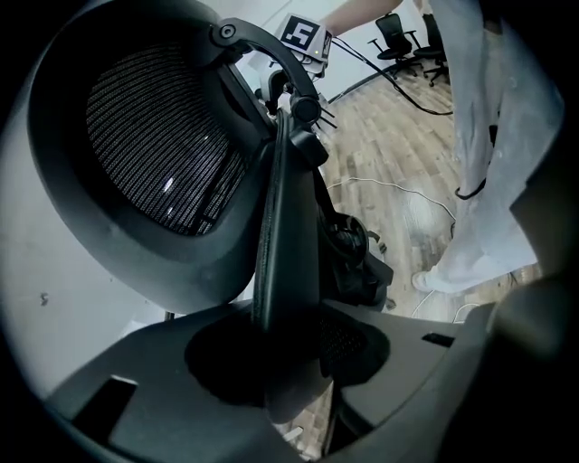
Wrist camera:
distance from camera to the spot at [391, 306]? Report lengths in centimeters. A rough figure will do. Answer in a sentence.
The distance between the lens and the spot at [391, 306] is 67 centimeters.
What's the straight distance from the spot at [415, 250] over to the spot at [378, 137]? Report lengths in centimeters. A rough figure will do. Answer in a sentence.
The straight-line distance between the spot at [415, 250] and the spot at [378, 137] is 125 centimeters.
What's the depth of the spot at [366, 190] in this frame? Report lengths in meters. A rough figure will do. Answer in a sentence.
Seen from the camera, the spot at [366, 190] lies at a depth of 1.09 meters.
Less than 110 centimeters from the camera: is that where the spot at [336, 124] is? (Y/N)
N.
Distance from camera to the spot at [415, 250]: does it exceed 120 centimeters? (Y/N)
N.
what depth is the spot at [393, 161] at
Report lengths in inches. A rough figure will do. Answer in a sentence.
The distance between the lens and the spot at [393, 161] is 38 inches.
